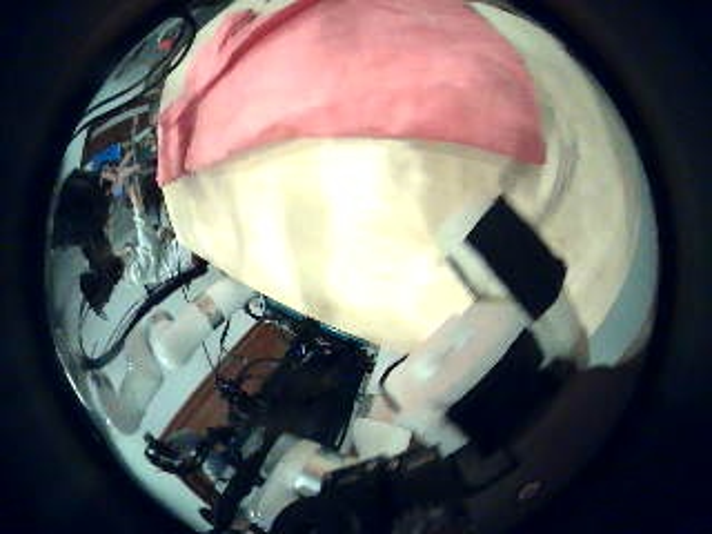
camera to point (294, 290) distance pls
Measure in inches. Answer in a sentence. The camera is separated from point (294, 290) by 11.4 inches.
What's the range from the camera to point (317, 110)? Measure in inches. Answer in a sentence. Measured from the camera, point (317, 110) is 5.1 inches away.
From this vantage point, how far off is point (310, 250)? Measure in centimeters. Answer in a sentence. The z-distance from the camera to point (310, 250) is 22.6 centimeters.
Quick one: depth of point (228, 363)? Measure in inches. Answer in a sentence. Seen from the camera, point (228, 363) lies at a depth of 45.8 inches.
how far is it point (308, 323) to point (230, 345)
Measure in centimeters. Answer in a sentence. Point (308, 323) and point (230, 345) are 151.8 centimeters apart.
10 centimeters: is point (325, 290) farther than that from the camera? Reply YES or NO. YES
